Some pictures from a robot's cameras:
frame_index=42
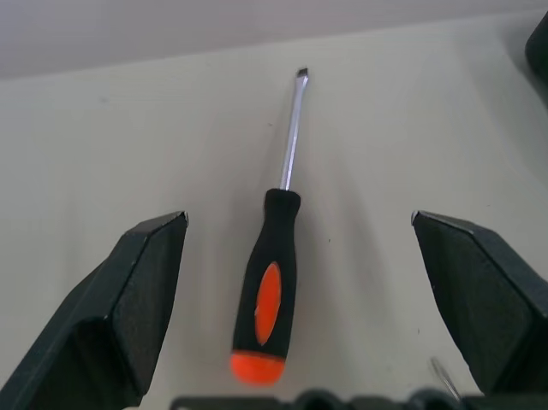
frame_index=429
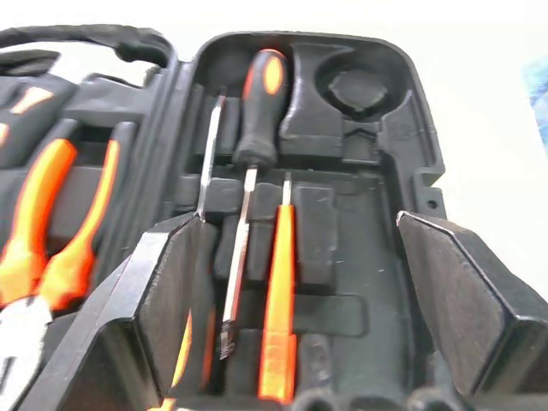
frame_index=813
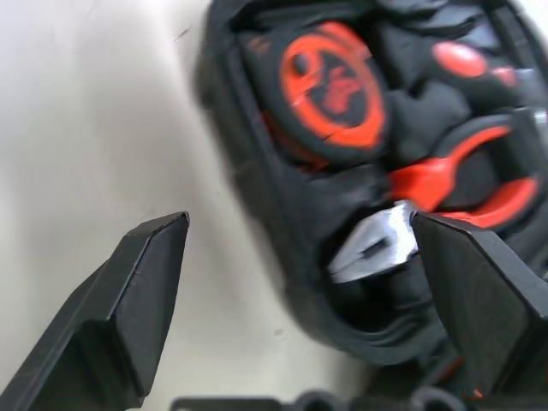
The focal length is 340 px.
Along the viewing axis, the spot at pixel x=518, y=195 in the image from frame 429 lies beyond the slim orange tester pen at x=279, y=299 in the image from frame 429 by 0.056 m.
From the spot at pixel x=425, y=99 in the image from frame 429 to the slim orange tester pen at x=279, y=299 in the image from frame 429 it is 0.140 m.
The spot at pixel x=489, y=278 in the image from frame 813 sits 0.068 m from the camera.
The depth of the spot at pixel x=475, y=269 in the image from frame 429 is 0.067 m.
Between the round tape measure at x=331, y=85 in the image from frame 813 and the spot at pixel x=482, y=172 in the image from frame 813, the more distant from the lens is the spot at pixel x=482, y=172 in the image from frame 813.
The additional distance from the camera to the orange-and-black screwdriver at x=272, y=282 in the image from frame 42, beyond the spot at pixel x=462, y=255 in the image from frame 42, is 0.057 m.
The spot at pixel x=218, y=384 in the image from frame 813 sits 0.109 m from the camera.
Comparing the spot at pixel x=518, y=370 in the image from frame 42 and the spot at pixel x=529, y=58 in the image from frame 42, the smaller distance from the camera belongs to the spot at pixel x=518, y=370 in the image from frame 42.
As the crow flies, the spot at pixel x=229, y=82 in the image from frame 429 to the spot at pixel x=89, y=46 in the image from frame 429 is 0.098 m.
